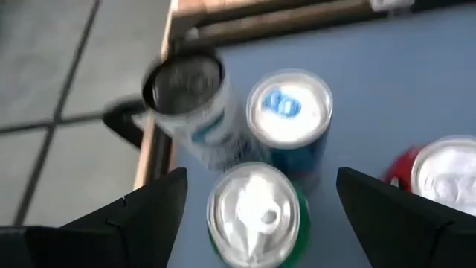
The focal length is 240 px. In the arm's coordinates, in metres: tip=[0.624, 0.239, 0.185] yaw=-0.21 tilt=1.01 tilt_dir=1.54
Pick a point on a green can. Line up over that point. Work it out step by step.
Green can: pixel (256, 212)
Spot straight below the gripper: (274, 202)
Error right in the image: about -0.010 m
Error up in the image: about -0.005 m
Image right, in the arm's axes = (cos(yaw), sin(yaw)) = (cos(-0.21), sin(-0.21)) = (0.978, -0.208)
Image up, in the arm's axes = (-sin(yaw), cos(yaw)) = (0.208, 0.978)
Move = error right * image right + error up * image up = -0.010 * (0.978, -0.208) + (-0.005) * (0.208, 0.978) = (-0.011, -0.003) m
New position = tip + move = (0.624, 0.239) + (-0.011, -0.003) = (0.613, 0.236) m
Length of the move = sqrt((-0.011)^2 + (-0.003)^2) = 0.011 m
Already lined up (within 0.02 m)? 0.011 < 0.02, so yes
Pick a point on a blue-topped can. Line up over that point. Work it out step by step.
Blue-topped can: pixel (289, 112)
Spot straight below the gripper: (274, 202)
Error right in the image: about 0.017 m
Error up in the image: about 0.046 m
Image right, in the arm's axes = (cos(yaw), sin(yaw)) = (cos(-0.21), sin(-0.21)) = (0.978, -0.208)
Image up, in the arm's axes = (-sin(yaw), cos(yaw)) = (0.208, 0.978)
Move = error right * image right + error up * image up = 0.017 * (0.978, -0.208) + 0.046 * (0.208, 0.978) = (0.026, 0.041) m
New position = tip + move = (0.624, 0.239) + (0.026, 0.041) = (0.650, 0.280) m
Length of the move = sqrt(0.026^2 + 0.041^2) = 0.049 m
Already lined up (within 0.02 m)? 0.049 >= 0.02, so no
